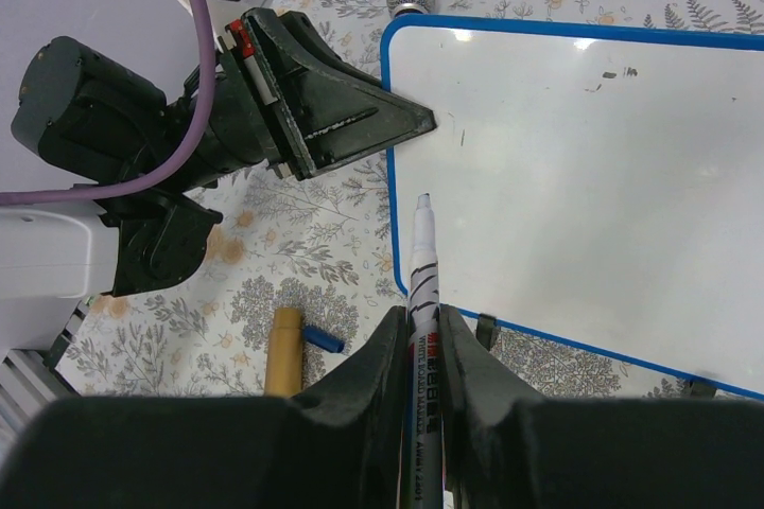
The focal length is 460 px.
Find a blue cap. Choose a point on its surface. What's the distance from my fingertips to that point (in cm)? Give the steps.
Where the fingertips would meet: at (423, 316), depth ≈ 14.9 cm
Blue cap: at (316, 336), depth ≈ 42.9 cm
Forward = object depth − fingertip depth = 42.9 − 14.9 = 28.0 cm
Right of the fingertips ≈ -10.1 cm
Down from the fingertips ≈ 5.4 cm
Distance = √(forward² + right² + down²) = √(28.0² + (-10.1)² + 5.4²) = 30.3 cm
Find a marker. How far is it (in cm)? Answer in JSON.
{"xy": [422, 445], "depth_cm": 10.7}
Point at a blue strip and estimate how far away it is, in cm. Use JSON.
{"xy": [757, 42], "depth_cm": 19.6}
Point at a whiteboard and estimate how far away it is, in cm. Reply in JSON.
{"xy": [638, 164], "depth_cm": 25.0}
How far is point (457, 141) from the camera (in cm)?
28.7
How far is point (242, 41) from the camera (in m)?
0.26
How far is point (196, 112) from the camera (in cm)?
25.5
